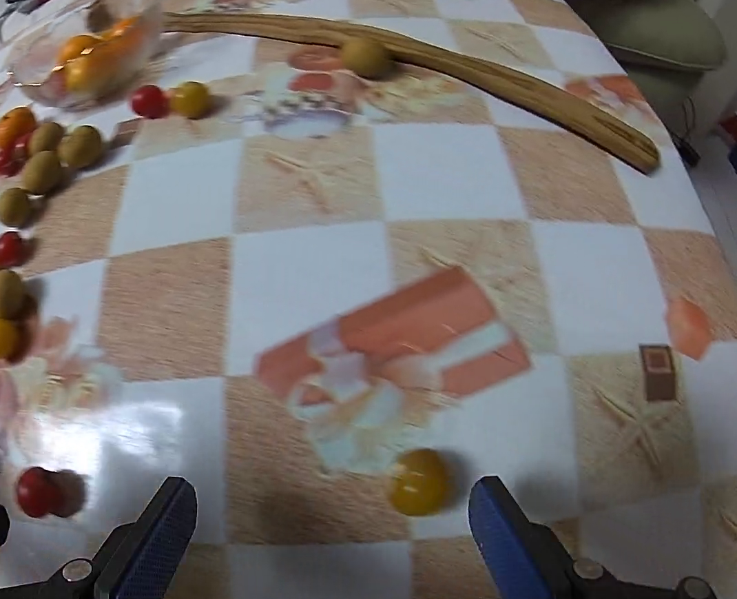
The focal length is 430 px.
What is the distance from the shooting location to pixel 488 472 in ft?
0.45

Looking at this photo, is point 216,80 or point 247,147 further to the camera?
point 216,80

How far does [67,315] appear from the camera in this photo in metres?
0.17

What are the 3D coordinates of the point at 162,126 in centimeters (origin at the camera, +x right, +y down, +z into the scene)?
(-11.7, -10.7, 21.5)

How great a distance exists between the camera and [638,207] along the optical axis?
0.19 meters

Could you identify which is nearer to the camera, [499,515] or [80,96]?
[499,515]

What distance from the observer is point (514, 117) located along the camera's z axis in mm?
213

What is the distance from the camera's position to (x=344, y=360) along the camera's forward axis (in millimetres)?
155

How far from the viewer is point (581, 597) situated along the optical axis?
2.32 inches

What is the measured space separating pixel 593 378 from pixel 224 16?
1.092ft

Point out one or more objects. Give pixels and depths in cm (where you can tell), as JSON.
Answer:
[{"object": "table", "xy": [479, 192], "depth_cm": 18.9}, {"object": "green cushion", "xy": [666, 33]}]

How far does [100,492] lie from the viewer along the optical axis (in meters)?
0.13

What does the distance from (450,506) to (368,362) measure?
61mm

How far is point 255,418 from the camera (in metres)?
0.15

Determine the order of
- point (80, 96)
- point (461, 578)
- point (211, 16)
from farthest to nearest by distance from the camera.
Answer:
point (211, 16), point (80, 96), point (461, 578)

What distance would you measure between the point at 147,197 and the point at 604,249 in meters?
0.22

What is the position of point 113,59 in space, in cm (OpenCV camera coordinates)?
(-15.6, -16.6, 20.8)

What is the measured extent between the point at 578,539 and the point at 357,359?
110mm
